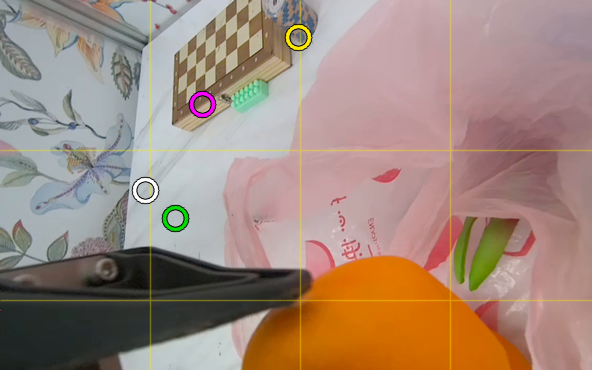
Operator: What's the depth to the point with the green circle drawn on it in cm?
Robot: 62.4
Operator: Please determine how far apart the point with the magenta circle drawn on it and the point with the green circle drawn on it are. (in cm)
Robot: 18.2
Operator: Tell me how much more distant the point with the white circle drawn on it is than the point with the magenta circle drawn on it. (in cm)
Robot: 16.1
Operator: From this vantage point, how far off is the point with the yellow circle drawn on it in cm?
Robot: 45.6
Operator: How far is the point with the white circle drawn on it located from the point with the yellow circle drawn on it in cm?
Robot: 42.3
